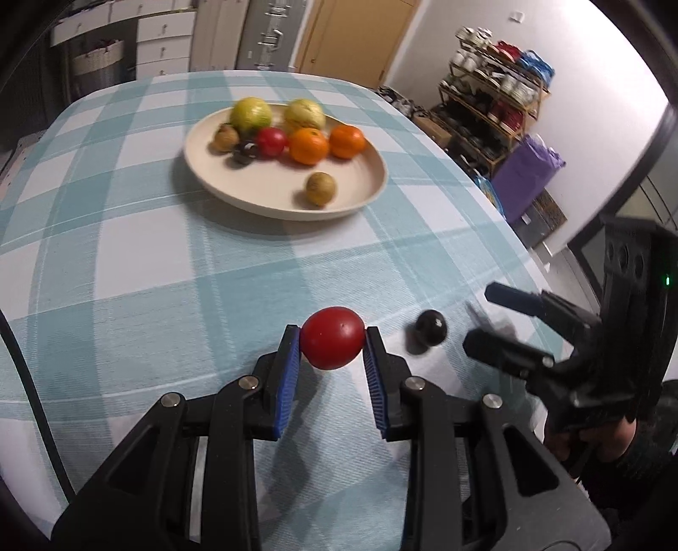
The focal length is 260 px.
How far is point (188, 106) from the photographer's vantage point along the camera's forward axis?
27.7 centimetres

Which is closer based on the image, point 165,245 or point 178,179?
point 165,245

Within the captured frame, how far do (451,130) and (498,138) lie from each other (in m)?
0.33

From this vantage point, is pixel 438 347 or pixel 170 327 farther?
pixel 438 347

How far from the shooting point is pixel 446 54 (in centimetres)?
149.6

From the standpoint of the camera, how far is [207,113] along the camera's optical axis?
0.27 m

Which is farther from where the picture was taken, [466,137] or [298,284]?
[466,137]

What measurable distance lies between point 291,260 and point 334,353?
0.09 meters

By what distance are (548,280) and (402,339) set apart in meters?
1.70

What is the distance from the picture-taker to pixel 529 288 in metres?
0.27

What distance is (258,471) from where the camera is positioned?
101 mm

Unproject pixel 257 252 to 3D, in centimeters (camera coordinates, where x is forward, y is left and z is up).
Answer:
(18.0, 5.3, 0.9)

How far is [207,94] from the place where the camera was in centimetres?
30.9

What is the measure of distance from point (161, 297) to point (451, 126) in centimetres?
184.5

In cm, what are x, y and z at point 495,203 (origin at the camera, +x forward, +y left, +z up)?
(100.1, -74.1, 28.1)

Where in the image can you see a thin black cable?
(38,402)

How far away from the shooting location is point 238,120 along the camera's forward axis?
0.707 feet

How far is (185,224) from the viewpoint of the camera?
0.569 feet
